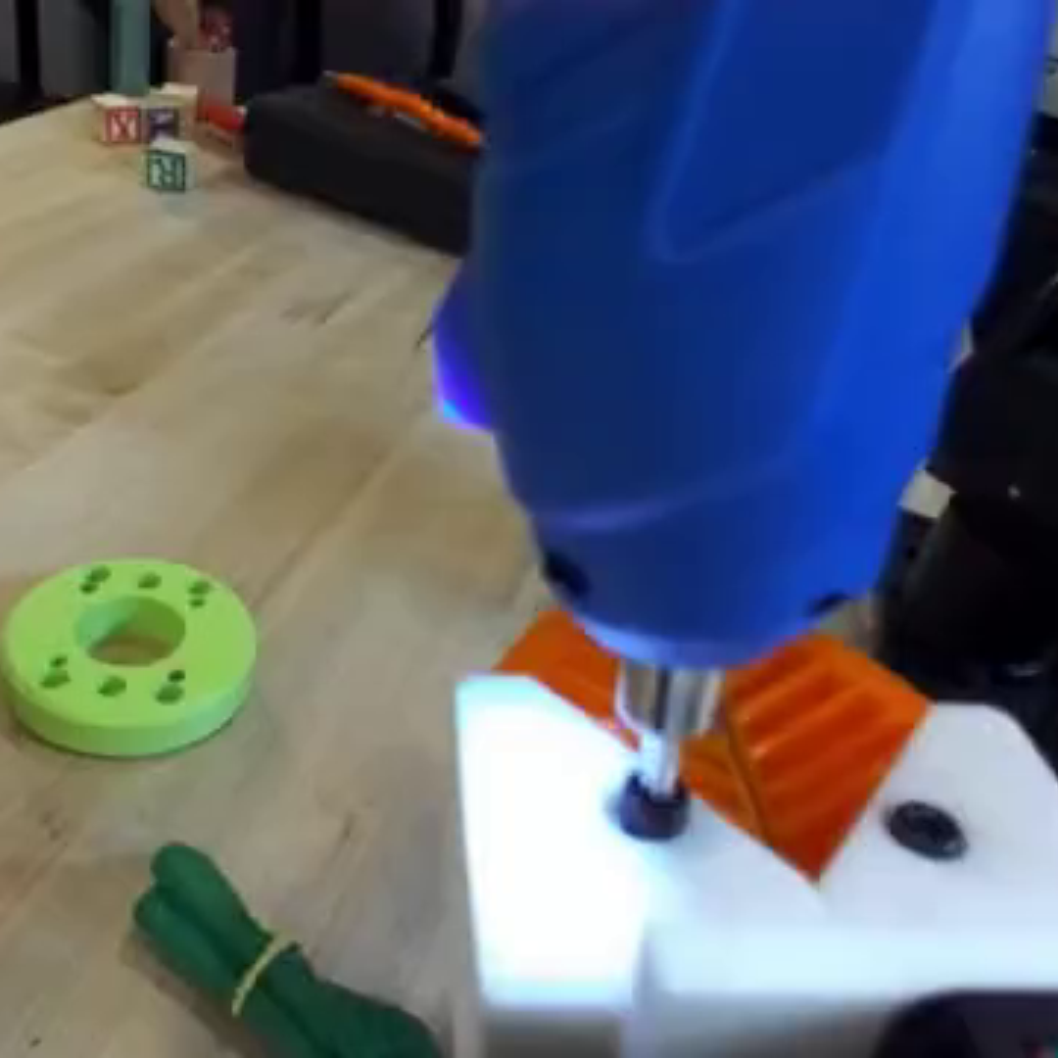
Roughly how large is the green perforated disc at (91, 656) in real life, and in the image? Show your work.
Actual size ≈ 8.6 cm
Endpoints: (1, 656), (254, 656)
Apparent size = 254 − 1 = 253 px
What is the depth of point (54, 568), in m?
0.440
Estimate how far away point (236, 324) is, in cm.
64.9
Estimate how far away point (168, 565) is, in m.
0.419
